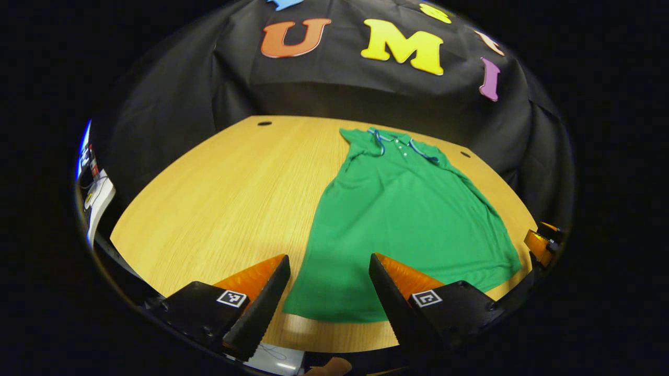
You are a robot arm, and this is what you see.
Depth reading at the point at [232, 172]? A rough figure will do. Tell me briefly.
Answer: The point at [232, 172] sits about 286 mm away.
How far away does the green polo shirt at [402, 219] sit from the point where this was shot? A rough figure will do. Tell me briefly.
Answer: I'd estimate 220 mm.
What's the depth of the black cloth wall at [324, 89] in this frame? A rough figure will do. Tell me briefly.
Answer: It's roughly 525 mm from the lens.
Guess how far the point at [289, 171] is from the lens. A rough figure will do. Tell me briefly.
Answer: It's about 299 mm away.
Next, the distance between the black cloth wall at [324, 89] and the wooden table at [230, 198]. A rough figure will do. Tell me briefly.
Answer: Roughly 563 mm in a straight line.
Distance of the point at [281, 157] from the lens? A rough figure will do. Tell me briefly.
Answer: The depth is 339 mm.
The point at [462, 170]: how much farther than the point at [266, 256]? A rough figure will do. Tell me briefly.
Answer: About 215 mm.
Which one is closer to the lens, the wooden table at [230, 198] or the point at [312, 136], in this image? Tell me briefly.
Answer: The wooden table at [230, 198] is nearer the lens.
